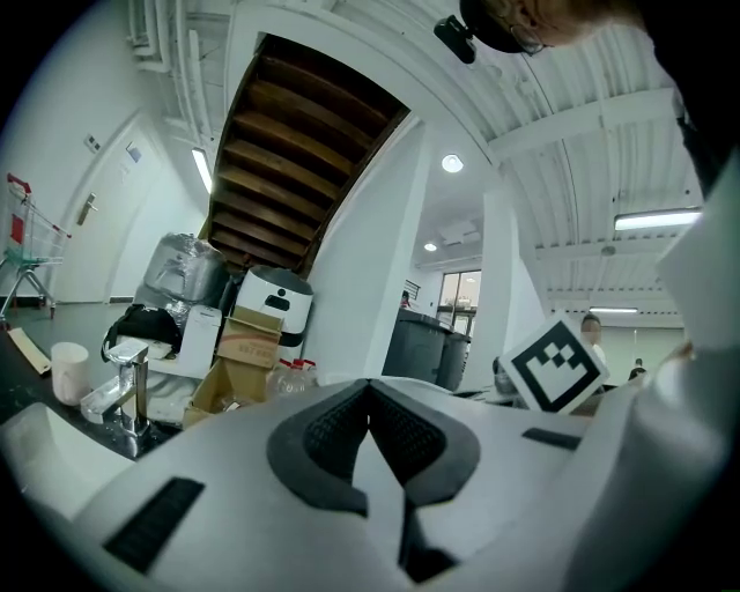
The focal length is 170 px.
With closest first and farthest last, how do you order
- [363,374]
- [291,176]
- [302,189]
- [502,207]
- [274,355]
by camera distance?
[363,374] → [274,355] → [502,207] → [291,176] → [302,189]

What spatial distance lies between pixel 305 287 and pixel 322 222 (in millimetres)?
851

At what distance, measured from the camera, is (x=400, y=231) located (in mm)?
764

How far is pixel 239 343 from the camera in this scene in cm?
77.9

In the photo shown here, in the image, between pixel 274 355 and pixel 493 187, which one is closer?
pixel 274 355

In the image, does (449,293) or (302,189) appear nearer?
(302,189)

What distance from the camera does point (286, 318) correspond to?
1.11 meters

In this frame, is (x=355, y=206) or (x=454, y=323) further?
(x=454, y=323)

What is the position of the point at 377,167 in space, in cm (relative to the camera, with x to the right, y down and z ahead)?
(8.0, -125.1, 149.8)

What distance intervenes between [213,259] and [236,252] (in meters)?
1.06

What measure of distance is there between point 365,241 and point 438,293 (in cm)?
683.7

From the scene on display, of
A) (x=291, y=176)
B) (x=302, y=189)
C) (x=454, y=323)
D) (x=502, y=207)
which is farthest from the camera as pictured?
(x=454, y=323)

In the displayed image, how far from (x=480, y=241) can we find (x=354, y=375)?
255.45 inches

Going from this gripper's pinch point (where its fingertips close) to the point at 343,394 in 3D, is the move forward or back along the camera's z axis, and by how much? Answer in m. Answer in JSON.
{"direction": "back", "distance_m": 0.021}

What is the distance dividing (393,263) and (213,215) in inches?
83.19

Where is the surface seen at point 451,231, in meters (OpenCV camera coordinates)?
(2.826, -2.140, 5.505)

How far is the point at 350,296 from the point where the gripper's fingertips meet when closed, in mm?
868

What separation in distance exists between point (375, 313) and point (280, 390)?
0.66 m

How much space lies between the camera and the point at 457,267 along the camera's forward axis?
664.4 centimetres

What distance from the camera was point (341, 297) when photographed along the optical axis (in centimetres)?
107.1

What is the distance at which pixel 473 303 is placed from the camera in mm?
5804

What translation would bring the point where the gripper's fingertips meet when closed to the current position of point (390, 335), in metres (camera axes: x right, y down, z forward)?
(0.079, 0.123, 0.604)

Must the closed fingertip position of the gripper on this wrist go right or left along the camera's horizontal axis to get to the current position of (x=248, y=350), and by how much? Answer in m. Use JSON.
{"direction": "left", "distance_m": 0.656}

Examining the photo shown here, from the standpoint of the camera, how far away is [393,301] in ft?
2.39

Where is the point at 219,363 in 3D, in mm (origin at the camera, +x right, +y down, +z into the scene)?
(-781, 364, 706)

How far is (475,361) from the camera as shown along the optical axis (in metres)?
1.05

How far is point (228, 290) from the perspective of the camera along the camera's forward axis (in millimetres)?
1562
